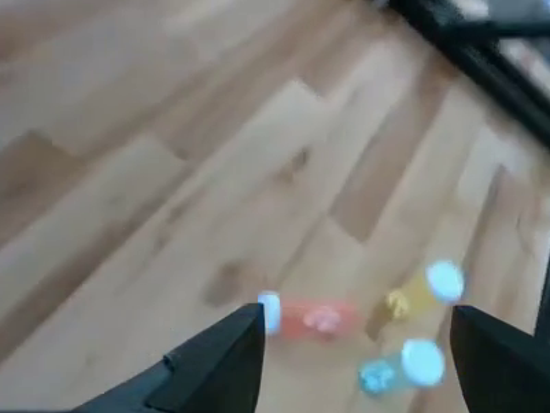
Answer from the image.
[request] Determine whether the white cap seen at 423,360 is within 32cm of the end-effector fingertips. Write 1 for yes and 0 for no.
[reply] 1
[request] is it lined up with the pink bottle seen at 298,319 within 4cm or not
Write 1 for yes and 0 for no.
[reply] 0
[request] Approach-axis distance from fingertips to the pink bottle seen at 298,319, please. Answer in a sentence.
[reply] Along where the gripper points, the separation between its tips and the pink bottle seen at 298,319 is 17.4cm.
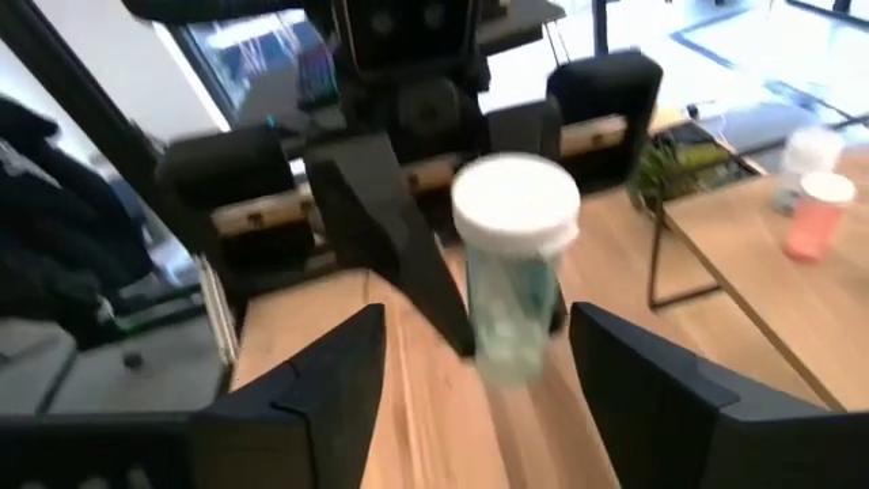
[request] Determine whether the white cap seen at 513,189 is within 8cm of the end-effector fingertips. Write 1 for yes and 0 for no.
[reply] 1
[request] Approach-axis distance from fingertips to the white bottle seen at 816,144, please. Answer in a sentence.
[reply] Along where the gripper points, the separation between its tips and the white bottle seen at 816,144 is 23.0cm.
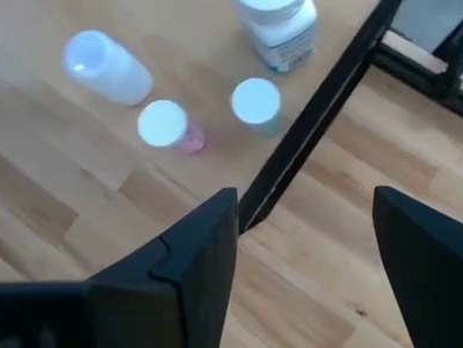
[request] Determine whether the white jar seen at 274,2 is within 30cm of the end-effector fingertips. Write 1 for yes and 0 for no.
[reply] 1
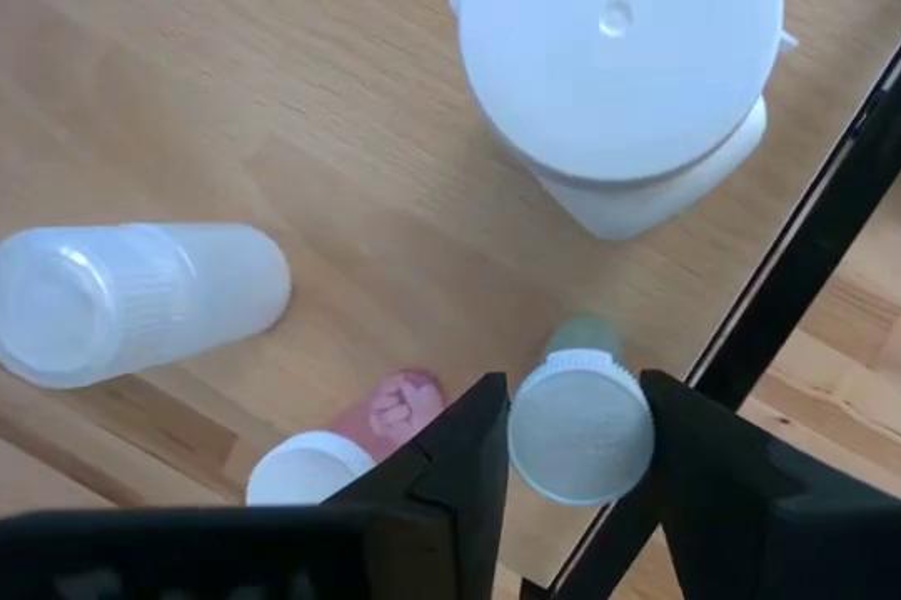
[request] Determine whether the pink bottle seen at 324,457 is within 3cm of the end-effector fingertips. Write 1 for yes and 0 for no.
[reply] 0
